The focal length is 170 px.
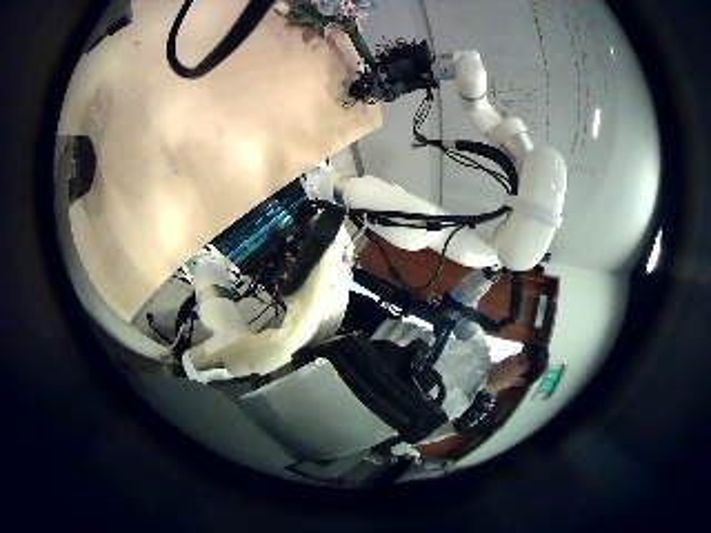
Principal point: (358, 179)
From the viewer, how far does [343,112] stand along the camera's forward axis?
56.0cm

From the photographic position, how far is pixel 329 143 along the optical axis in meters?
0.543

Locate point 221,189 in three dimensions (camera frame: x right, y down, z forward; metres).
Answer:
(-0.313, 0.021, 0.317)

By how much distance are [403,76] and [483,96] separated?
0.225 meters

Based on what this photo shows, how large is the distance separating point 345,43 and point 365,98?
26.5 centimetres

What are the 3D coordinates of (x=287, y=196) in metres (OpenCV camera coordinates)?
(-0.221, 0.049, 0.505)

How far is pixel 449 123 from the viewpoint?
94.5 centimetres

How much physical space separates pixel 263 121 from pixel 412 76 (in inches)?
16.60

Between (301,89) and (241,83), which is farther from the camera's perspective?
(301,89)

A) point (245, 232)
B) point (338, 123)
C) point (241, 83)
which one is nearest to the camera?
point (241, 83)

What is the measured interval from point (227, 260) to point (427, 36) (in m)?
1.339

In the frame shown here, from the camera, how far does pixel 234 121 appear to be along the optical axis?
31.5 cm

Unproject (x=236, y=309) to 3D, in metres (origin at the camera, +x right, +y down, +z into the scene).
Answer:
(-0.251, 0.268, 0.239)

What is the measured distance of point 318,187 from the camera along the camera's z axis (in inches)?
21.69

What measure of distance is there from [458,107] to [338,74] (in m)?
0.751

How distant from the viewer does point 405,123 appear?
115.5 centimetres

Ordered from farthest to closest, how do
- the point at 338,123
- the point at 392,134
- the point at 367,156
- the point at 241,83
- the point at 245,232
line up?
the point at 367,156
the point at 392,134
the point at 338,123
the point at 245,232
the point at 241,83

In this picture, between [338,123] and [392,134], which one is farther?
[392,134]

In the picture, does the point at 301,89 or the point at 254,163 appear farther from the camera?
the point at 301,89

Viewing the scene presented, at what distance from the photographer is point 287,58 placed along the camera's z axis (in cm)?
37.1

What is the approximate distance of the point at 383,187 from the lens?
38.7 cm

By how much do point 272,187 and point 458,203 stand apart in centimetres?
131.3

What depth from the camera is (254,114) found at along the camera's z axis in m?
0.348
